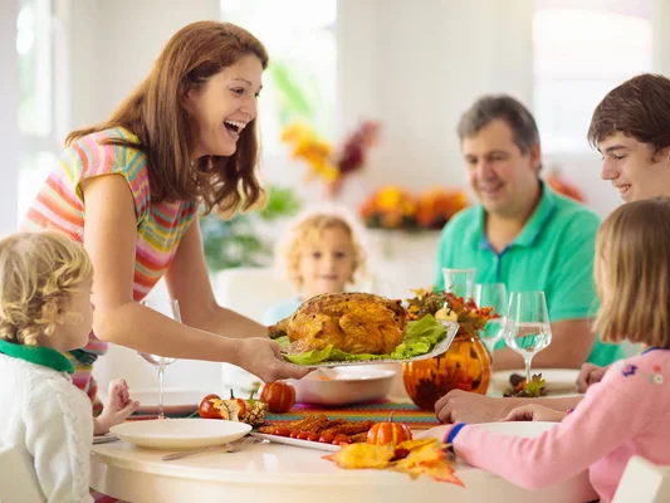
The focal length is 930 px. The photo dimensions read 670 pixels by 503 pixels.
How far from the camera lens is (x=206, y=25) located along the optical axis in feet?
7.29

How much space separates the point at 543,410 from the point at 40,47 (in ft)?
11.1

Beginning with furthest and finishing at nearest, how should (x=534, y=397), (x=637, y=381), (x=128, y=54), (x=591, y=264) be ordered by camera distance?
(x=128, y=54) > (x=591, y=264) > (x=534, y=397) > (x=637, y=381)

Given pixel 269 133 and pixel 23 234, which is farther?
pixel 269 133

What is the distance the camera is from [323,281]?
370cm

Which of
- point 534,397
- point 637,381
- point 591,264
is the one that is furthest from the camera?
point 591,264

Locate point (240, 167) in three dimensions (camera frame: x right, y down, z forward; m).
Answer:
(-0.26, -0.23, 2.52)

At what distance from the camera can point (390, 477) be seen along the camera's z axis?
1.46 metres

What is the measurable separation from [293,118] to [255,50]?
11.4ft

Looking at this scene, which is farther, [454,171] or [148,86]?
[454,171]

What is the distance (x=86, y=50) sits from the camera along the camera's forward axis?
4867 mm

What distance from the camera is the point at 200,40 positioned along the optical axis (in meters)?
2.19

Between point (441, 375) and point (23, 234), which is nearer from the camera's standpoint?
point (23, 234)

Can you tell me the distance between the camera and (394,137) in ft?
19.0

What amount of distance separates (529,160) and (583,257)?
433mm

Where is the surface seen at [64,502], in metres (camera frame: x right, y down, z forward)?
(-0.45, 0.42, 1.55)

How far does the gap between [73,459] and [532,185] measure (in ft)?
7.73

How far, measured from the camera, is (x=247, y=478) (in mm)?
1485

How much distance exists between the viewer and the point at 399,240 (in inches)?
220

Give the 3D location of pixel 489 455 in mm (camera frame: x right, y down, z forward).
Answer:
(251, 331, 1502)

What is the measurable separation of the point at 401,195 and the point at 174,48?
3.42 metres

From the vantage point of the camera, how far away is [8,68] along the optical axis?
3.62m

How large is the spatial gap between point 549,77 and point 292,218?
5.67 feet
